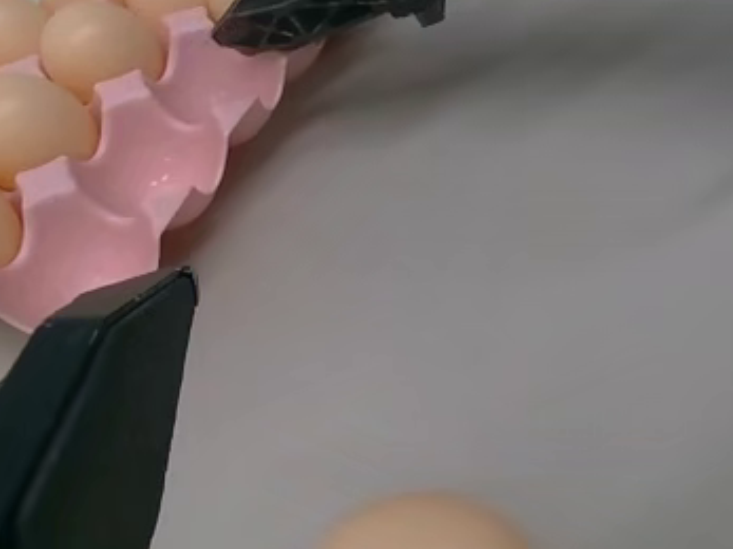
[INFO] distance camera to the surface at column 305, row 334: 0.25 m
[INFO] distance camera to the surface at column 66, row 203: 0.26 m
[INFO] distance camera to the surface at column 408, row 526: 0.18 m
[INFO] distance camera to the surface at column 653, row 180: 0.28 m
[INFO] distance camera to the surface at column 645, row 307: 0.25 m
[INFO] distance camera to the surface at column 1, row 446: 0.07 m
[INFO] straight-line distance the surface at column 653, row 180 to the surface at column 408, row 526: 0.16 m
